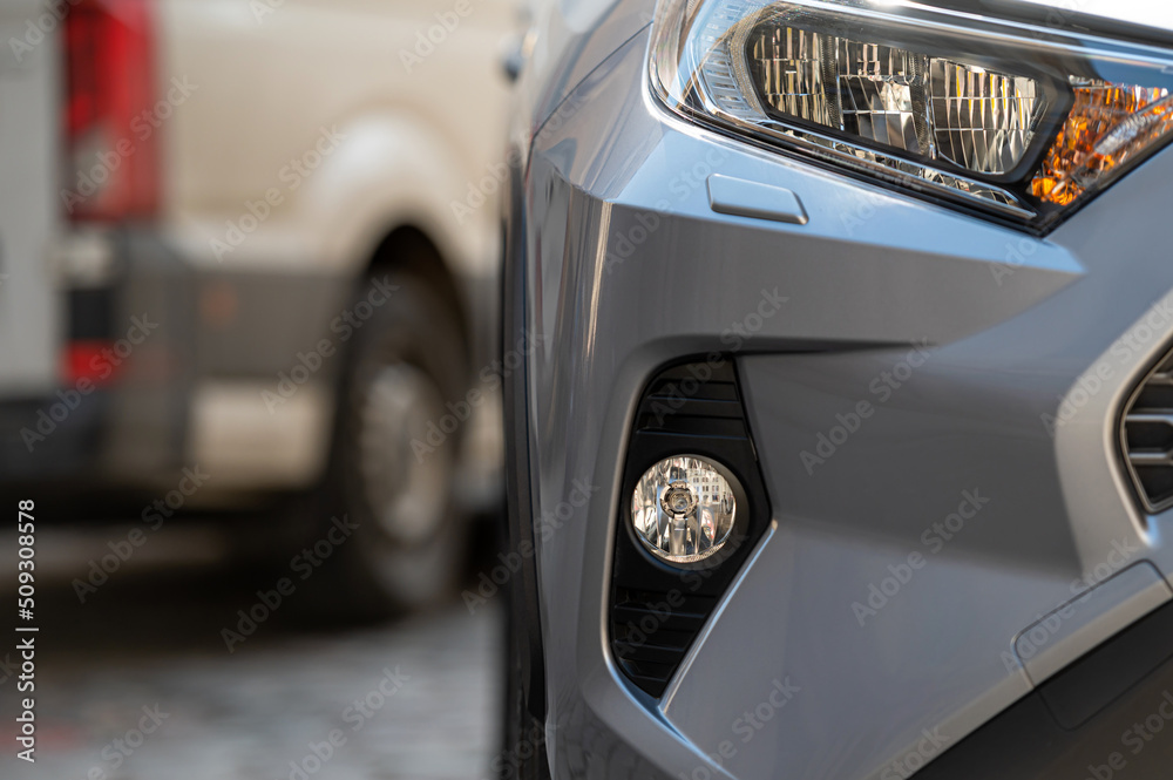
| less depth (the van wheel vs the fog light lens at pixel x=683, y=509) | fog light lens |
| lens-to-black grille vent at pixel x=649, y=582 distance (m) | 1.7 |
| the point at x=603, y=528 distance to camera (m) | 1.7 |
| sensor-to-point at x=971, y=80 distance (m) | 1.7 |
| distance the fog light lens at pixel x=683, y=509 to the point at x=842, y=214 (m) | 0.3 |
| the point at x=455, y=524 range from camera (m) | 3.9 |
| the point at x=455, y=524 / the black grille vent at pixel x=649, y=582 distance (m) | 2.2 |
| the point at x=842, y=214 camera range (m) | 1.7 |
